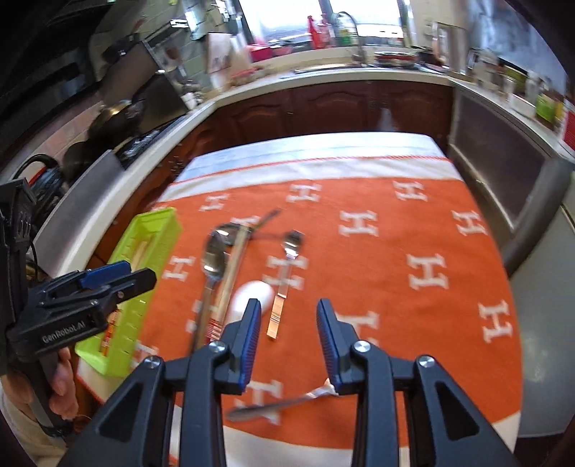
The stove @ x=144, y=140 vs the small spoon @ x=285, y=273: is the first one farther from the camera? Return JSON. Answer: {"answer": true}
The spot at x=426, y=294 vs the spot at x=299, y=79: is the first one farther from the camera? Return JSON. Answer: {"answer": false}
The spot at x=414, y=208 vs the spot at x=134, y=253: is the first one farther from the camera? Return JSON. Answer: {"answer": false}
